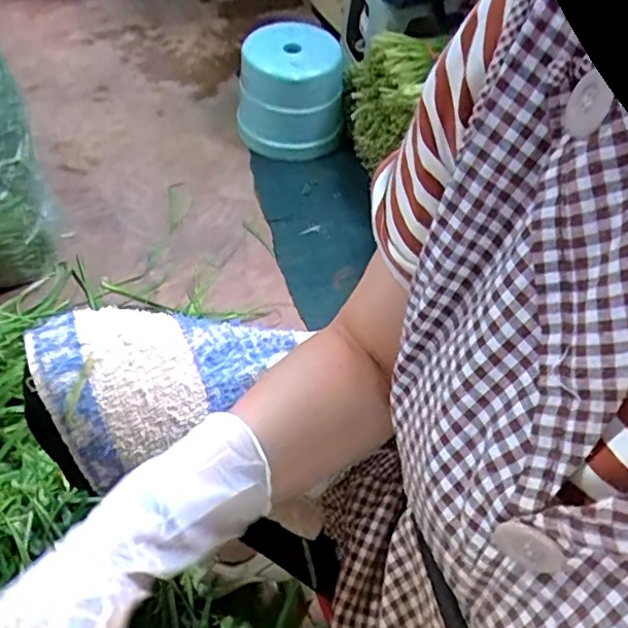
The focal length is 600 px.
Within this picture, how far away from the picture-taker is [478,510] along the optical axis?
24.1 centimetres

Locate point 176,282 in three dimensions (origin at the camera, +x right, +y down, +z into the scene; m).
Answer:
(-0.263, -0.060, 1.147)

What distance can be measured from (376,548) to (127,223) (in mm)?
973

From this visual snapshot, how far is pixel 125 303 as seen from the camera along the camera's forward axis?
111.2cm

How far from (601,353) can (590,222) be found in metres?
0.048

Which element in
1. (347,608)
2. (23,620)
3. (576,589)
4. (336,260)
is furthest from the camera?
(336,260)

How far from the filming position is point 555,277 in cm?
22.8

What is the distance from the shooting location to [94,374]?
42.3 cm

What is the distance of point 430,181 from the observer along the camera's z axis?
0.974 feet

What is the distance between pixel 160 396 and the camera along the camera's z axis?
1.391 feet

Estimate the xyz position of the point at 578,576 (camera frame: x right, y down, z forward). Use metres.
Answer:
(0.095, 0.094, 0.215)

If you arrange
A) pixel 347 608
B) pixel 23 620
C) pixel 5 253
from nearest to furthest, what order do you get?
1. pixel 23 620
2. pixel 347 608
3. pixel 5 253

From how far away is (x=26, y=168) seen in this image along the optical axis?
1064 millimetres

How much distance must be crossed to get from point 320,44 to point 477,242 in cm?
118.0

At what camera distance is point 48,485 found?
781mm

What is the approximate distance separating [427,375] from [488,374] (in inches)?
1.82

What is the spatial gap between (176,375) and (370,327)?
0.470 feet

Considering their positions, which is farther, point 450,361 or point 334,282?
point 334,282

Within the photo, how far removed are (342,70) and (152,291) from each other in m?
0.645

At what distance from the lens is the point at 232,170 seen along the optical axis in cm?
132.9

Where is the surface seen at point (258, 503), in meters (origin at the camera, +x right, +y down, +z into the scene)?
(-0.032, 0.110, 0.349)

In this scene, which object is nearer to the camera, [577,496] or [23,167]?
[577,496]

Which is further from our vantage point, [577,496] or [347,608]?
[347,608]
